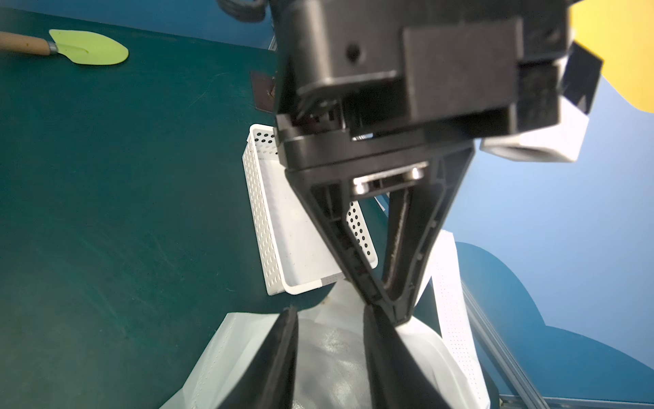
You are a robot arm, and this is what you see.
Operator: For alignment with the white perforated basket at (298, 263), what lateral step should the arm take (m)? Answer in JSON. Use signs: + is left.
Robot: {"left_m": 0.059}
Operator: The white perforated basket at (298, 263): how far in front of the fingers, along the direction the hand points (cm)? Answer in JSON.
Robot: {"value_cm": 29.1}
